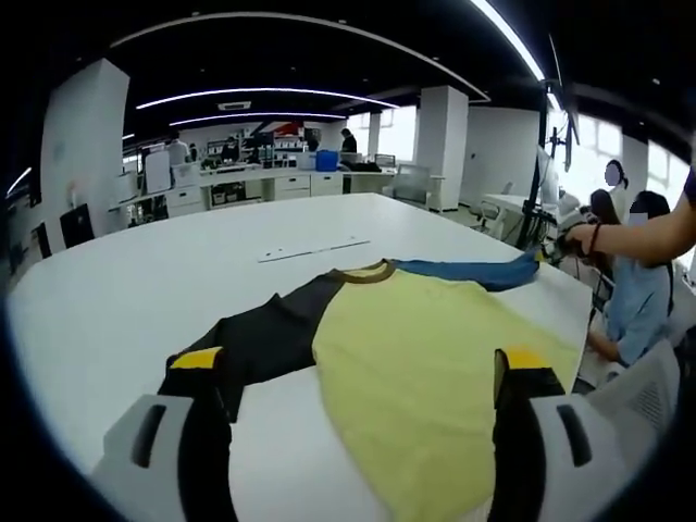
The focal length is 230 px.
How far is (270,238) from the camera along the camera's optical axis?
59.4 cm

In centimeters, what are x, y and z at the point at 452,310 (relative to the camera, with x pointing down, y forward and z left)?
(9.2, 35.4, -15.8)

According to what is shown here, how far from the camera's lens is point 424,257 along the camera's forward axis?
549 mm

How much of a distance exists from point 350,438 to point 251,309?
243 millimetres

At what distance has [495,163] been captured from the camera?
416.4 cm

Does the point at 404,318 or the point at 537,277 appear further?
the point at 537,277

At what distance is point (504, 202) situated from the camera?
6.150ft

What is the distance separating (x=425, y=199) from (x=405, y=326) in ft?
8.626

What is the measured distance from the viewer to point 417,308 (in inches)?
14.04

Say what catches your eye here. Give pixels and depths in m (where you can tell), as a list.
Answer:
- seated person (642, 294)
- white table (131, 283)
- blue sleeve (468, 272): 0.462 m
- black sleeve (261, 337): 0.274 m
- thin pale strip (313, 250): 0.541 m

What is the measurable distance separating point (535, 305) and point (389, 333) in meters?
0.331

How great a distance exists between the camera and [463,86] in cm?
342.7

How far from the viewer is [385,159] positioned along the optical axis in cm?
458.2

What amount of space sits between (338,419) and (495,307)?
0.333 meters

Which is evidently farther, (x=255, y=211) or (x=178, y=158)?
(x=178, y=158)

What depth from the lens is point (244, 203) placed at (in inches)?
159.05

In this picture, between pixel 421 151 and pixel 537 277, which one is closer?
pixel 537 277

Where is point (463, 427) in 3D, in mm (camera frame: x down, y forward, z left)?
(179, 169, -109)
